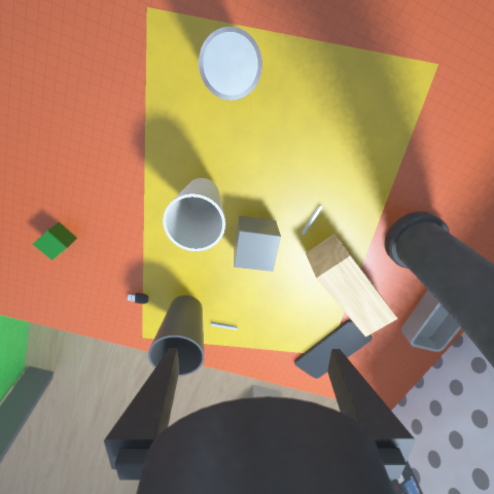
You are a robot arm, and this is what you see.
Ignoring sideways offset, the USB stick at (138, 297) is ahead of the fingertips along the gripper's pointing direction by 31 centimetres.
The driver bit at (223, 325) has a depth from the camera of 55 centimetres.
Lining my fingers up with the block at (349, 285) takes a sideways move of 15 centimetres to the right.
